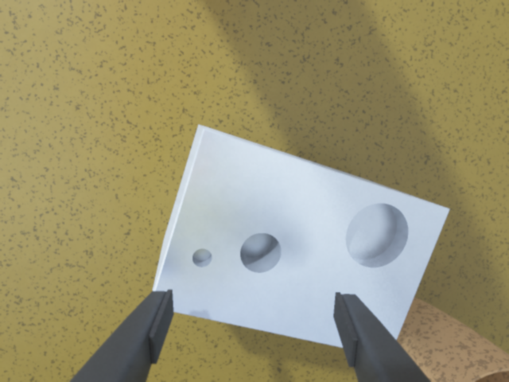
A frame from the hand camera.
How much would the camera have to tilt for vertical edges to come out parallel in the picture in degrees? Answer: 75
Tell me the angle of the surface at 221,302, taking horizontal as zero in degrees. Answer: 0
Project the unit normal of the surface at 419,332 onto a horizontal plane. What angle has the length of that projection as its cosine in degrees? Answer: 3
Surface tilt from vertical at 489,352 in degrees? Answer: 1
